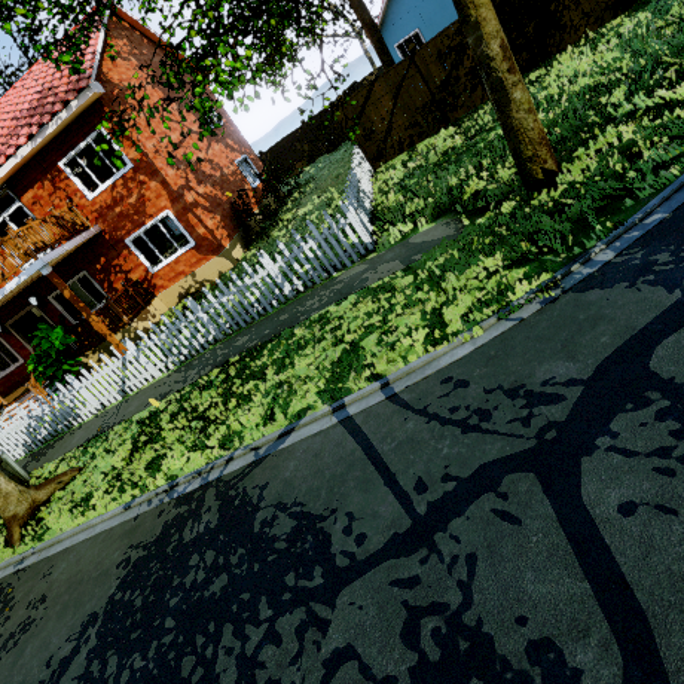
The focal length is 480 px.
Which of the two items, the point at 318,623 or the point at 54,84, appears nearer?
the point at 318,623

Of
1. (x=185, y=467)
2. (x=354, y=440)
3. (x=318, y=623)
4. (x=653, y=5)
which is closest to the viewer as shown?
(x=318, y=623)

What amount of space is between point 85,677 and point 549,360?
17.6ft

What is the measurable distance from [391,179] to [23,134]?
11101 millimetres

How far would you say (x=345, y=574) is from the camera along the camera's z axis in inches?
157

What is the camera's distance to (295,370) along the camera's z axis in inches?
288

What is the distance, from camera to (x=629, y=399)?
371cm

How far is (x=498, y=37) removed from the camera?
6.28 metres

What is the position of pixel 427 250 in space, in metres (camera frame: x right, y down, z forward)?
(1.38, -1.52, 7.70)

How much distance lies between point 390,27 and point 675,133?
23.8 metres

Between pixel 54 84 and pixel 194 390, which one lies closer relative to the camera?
pixel 194 390

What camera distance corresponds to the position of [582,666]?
2690 mm

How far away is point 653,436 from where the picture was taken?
11.1ft

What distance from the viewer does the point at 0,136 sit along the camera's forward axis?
14602 millimetres

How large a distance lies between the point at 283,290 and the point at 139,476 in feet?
14.3

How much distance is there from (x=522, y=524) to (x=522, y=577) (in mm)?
364

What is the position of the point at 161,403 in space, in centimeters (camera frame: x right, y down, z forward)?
(-362, 119, 949)

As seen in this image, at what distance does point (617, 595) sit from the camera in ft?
9.29

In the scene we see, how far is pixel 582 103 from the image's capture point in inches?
330

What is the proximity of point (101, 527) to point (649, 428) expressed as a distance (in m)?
7.14

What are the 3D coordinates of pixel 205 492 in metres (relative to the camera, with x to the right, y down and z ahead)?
(-1.75, 1.89, 6.23)

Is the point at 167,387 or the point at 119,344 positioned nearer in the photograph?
the point at 167,387

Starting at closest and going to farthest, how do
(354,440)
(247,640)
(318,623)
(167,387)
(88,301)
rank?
1. (318,623)
2. (247,640)
3. (354,440)
4. (167,387)
5. (88,301)
